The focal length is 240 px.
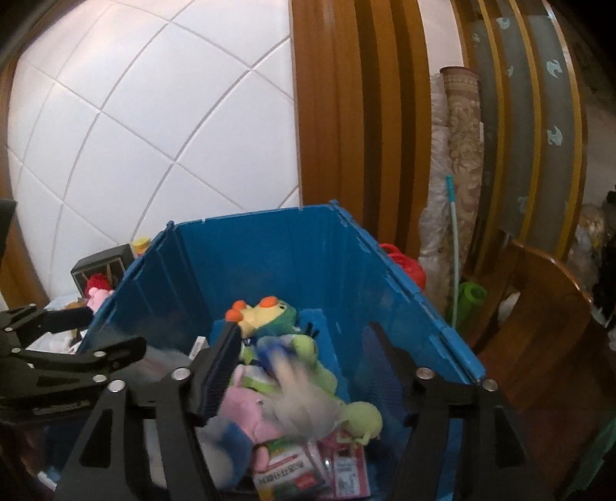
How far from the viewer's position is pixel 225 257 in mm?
568

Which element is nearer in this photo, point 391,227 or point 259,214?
point 259,214

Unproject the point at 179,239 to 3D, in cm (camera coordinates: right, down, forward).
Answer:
(-29.2, -5.5, 51.3)

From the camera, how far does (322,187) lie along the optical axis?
2.456 ft

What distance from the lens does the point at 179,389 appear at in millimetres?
63

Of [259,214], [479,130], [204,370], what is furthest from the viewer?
[479,130]

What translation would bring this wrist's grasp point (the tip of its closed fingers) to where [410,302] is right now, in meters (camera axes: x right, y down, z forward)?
(0.116, 0.006, 0.108)

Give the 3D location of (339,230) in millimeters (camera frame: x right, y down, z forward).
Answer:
(75, -66, 473)

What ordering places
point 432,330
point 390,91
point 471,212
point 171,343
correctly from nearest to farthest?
point 432,330 < point 171,343 < point 390,91 < point 471,212

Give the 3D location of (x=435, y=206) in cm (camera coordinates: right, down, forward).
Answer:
(52.6, -22.4, 81.9)

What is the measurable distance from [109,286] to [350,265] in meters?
0.850

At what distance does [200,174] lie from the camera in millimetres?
743

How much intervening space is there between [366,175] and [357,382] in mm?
620

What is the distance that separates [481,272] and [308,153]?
42.37 inches

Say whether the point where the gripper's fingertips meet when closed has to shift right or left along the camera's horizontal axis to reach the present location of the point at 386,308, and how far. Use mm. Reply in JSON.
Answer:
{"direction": "right", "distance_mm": 106}

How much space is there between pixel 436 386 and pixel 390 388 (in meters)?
0.017

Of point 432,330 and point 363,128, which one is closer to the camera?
point 432,330

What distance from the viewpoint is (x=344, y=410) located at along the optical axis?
11.08 inches

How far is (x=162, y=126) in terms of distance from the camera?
2.038 feet

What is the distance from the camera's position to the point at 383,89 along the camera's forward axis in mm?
580

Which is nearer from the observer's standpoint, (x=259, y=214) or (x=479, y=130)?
(x=259, y=214)

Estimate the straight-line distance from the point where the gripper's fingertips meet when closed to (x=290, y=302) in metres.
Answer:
0.532

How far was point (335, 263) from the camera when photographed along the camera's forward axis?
51.3 cm

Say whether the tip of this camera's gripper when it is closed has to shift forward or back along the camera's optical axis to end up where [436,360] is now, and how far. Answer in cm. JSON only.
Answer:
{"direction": "forward", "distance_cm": 5.2}

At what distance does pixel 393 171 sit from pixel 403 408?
807 mm

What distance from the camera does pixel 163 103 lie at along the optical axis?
1.900ft

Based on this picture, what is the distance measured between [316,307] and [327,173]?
0.421 m
